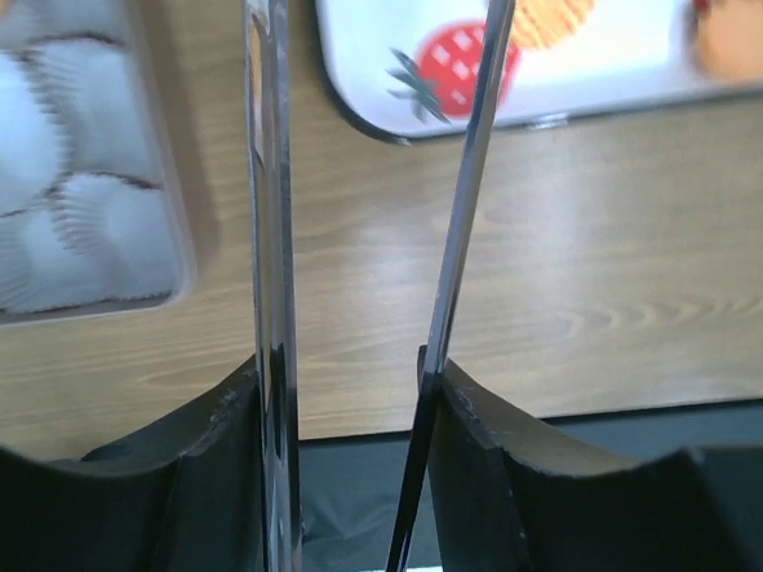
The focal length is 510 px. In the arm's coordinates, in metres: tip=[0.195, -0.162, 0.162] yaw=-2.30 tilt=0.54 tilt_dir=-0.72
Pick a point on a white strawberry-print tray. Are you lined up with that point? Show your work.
White strawberry-print tray: pixel (399, 43)
Where the gripper would land: (352, 241)
Offset right in the picture ≈ 0.023 m
Offset up in the picture ≈ 0.102 m
Picture right, in the arm's axes = (cos(yaw), sin(yaw)) = (cos(-2.30), sin(-2.30)) = (-0.666, -0.746)
Picture up, in the arm's axes = (-sin(yaw), cos(yaw)) = (0.746, -0.666)
Move = offset right × picture right + offset up × picture up = 0.023 × (-0.666, -0.746) + 0.102 × (0.746, -0.666) = (0.061, -0.085) m
Goal = tip + move = (0.195, -0.162) + (0.061, -0.085) = (0.256, -0.247) m
Length of the move = √(0.061² + (-0.085)²) = 0.105 m
Lined up (within 0.02 m)? 0.105 ≥ 0.02, so no
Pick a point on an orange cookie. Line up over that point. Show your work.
Orange cookie: pixel (551, 10)
Where the gripper would land: (352, 241)
Offset right in the picture ≈ 0.094 m
Offset up in the picture ≈ 0.114 m
Picture right, in the arm's axes = (cos(yaw), sin(yaw)) = (cos(-2.30), sin(-2.30)) = (-0.666, -0.746)
Picture up, in the arm's axes = (-sin(yaw), cos(yaw)) = (0.746, -0.666)
Move = offset right × picture right + offset up × picture up = 0.094 × (-0.666, -0.746) + 0.114 × (0.746, -0.666) = (0.022, -0.146) m
Goal = tip + move = (0.195, -0.162) + (0.022, -0.146) = (0.217, -0.308) m
Length of the move = √(0.022² + (-0.146)²) = 0.148 m
Lined up before the move (within 0.02 m)? 0.148 ≥ 0.02, so no
